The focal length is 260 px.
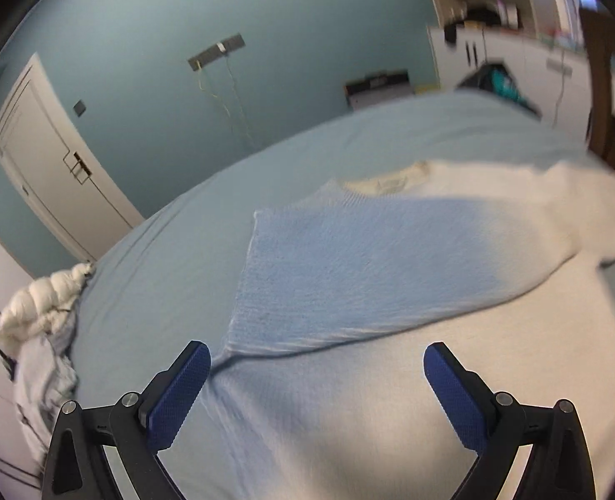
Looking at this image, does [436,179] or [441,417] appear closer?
[441,417]

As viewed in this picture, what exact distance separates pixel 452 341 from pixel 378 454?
138mm

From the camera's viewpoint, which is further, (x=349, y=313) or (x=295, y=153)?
(x=295, y=153)

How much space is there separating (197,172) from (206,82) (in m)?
0.604

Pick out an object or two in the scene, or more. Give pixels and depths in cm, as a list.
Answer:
- bed (168, 271): 47.3 cm

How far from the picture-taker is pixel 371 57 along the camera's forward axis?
1.241 meters

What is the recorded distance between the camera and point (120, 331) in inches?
16.22

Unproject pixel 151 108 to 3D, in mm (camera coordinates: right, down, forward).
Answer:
(-969, -897, 1200)

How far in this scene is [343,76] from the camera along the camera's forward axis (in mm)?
1313

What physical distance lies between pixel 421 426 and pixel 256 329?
0.735ft

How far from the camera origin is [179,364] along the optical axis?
0.273 feet

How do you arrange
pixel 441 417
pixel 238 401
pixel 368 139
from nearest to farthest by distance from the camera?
1. pixel 441 417
2. pixel 238 401
3. pixel 368 139

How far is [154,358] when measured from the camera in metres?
0.340

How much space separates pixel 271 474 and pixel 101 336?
50.3cm

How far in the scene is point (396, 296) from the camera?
283 millimetres

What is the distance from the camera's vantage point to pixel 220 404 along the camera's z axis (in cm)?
25.6

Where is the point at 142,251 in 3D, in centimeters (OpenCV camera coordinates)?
(-44.0, -0.4, 58.4)

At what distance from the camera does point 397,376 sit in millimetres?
223
